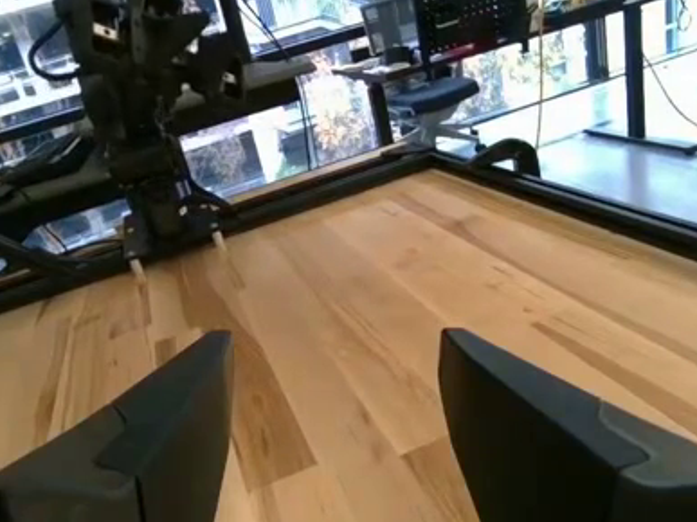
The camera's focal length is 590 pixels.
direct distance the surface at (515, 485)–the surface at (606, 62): 378.4 centimeters.
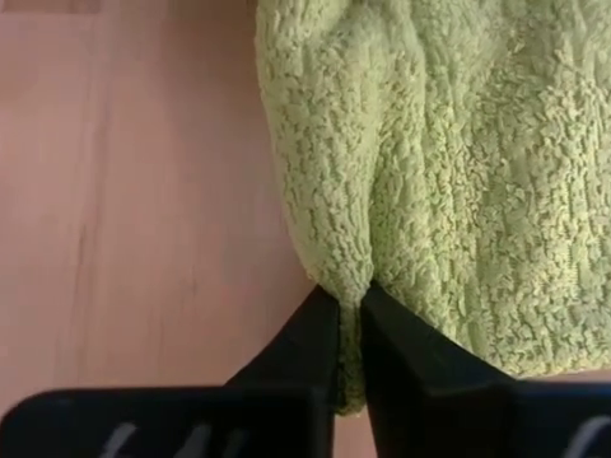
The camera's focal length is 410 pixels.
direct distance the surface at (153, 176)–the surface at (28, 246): 3.4 centimeters.
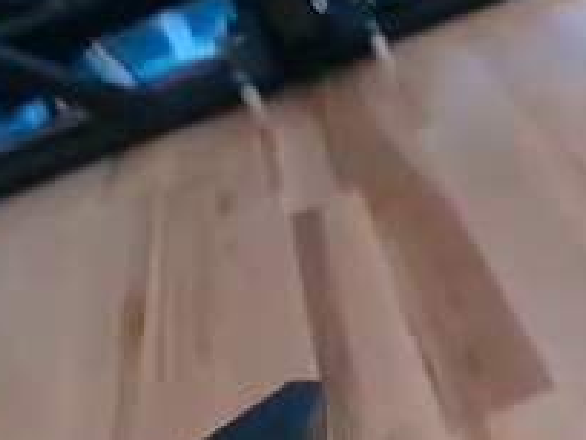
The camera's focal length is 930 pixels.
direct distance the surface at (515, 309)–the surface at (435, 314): 3.8 centimeters.
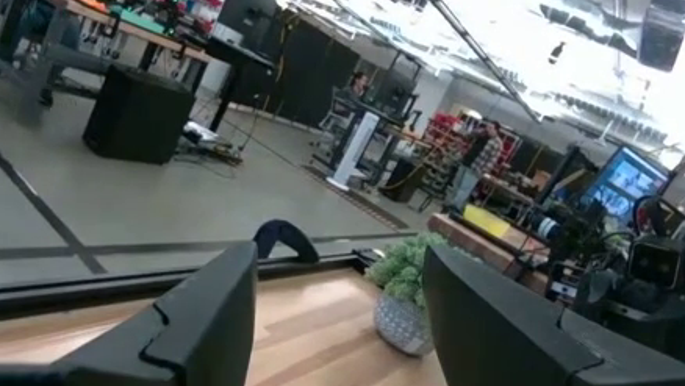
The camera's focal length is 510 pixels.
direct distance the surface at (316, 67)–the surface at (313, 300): 473.6 centimeters.
